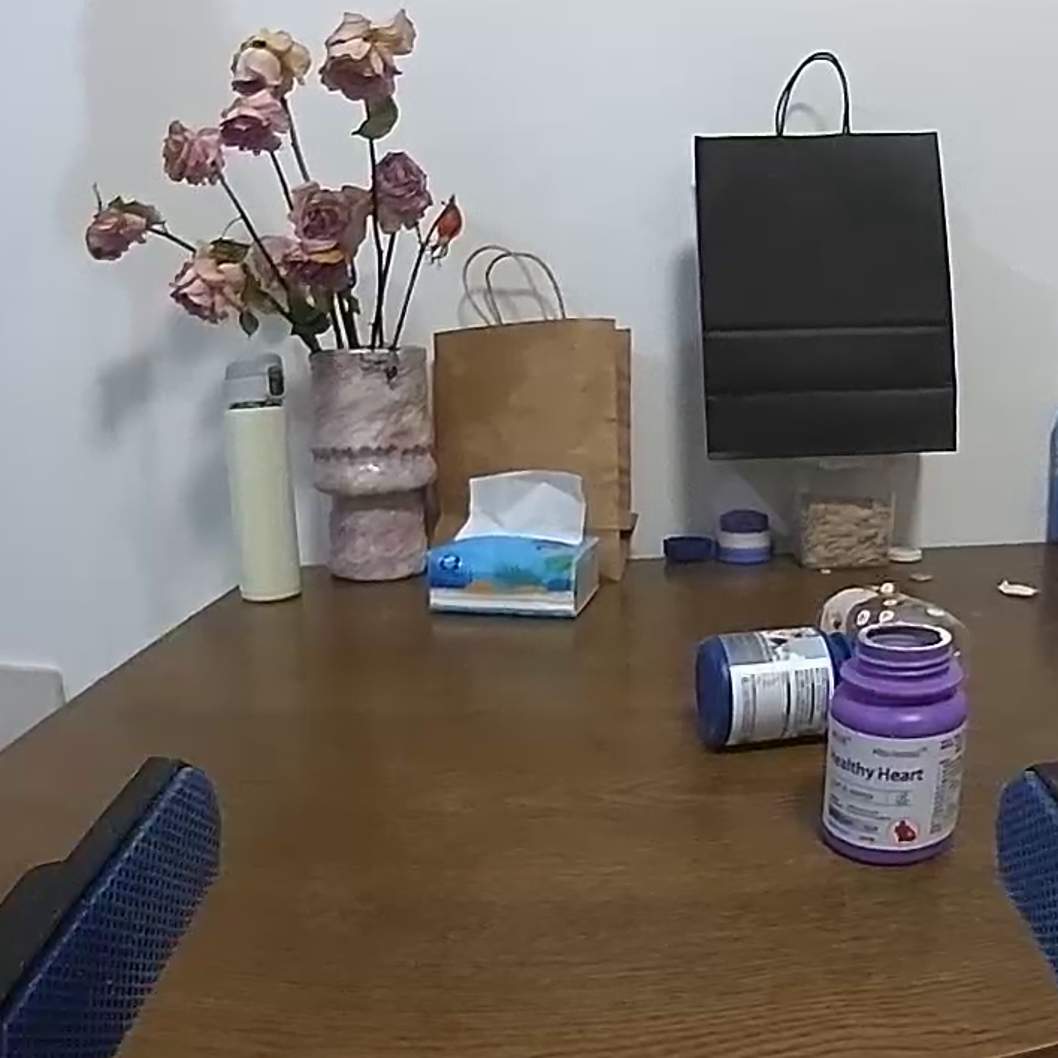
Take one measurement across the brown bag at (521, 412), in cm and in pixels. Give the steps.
Physical size ≈ 21.0 cm
Opposite edges: (434, 412), (629, 412)
Size in pixels = 629 − 434 = 195 px
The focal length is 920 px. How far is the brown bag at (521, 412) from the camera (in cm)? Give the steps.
Distance = focal length × physical size / size in pixels = 920 × 21.0 / 195 = 99.1 cm
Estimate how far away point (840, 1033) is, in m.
0.266
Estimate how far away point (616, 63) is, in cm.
93.9
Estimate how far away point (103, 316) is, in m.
0.990
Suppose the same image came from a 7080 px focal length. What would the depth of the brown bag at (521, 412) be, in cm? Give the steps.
Distance = focal length × physical size / size in pixels = 7080 × 21.0 / 195 = 762.5 cm
